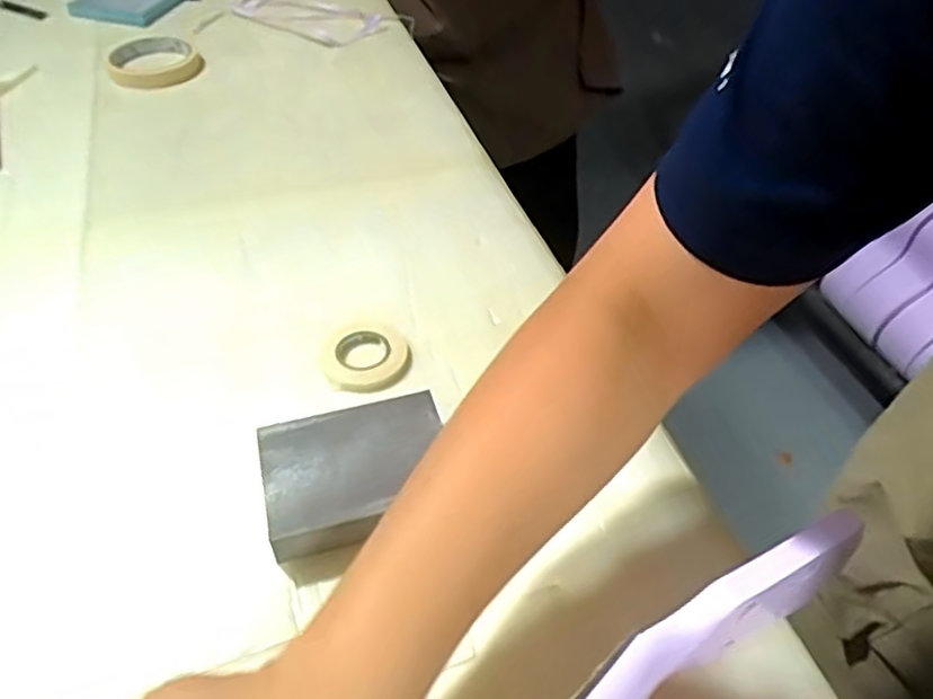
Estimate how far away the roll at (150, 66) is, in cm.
72.8
